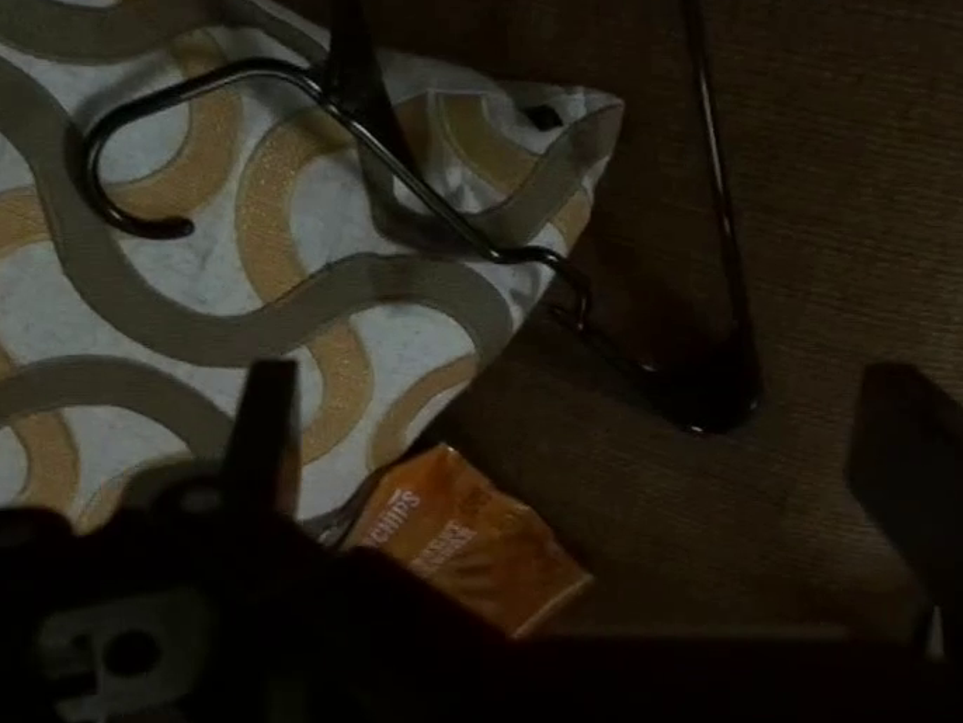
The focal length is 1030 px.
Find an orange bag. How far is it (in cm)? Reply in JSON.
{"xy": [466, 538], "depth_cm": 50.6}
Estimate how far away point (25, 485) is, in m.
0.43
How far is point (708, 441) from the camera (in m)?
0.47
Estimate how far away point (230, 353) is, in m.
0.41
